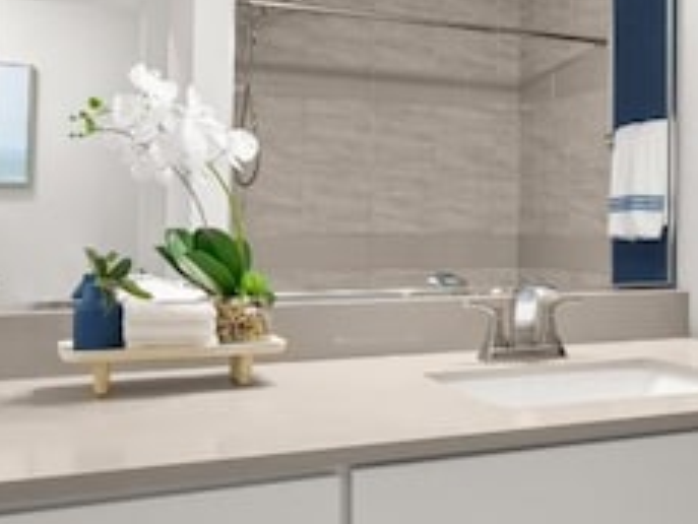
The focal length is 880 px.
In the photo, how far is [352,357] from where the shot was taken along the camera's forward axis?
1585 millimetres

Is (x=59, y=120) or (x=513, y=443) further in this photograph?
(x=59, y=120)

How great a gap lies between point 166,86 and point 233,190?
0.74 ft

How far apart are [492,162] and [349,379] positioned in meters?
0.55

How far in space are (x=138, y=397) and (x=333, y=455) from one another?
0.41 metres

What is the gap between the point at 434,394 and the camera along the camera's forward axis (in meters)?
1.26

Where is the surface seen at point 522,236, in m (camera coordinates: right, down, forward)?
(0.35, -0.05, 1.72)

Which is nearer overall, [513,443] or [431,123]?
[513,443]

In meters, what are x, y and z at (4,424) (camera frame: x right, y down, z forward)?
(-0.39, 0.19, 1.12)

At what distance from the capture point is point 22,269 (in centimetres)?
148

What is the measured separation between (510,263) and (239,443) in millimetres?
870

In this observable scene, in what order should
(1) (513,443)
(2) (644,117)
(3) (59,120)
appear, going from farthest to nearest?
(2) (644,117) > (3) (59,120) > (1) (513,443)

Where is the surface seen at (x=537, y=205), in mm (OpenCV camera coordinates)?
(385, -115, 1731)

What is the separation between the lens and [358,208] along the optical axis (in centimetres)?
162

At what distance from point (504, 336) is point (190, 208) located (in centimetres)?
58

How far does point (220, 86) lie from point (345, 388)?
58cm

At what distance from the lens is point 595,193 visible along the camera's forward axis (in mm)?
1757

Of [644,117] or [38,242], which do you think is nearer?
[38,242]

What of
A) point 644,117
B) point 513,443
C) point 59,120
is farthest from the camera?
point 644,117

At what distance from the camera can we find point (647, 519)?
1100mm

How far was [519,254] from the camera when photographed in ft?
5.66

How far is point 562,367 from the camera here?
1.50 metres

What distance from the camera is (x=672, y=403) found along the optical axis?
1.14 meters
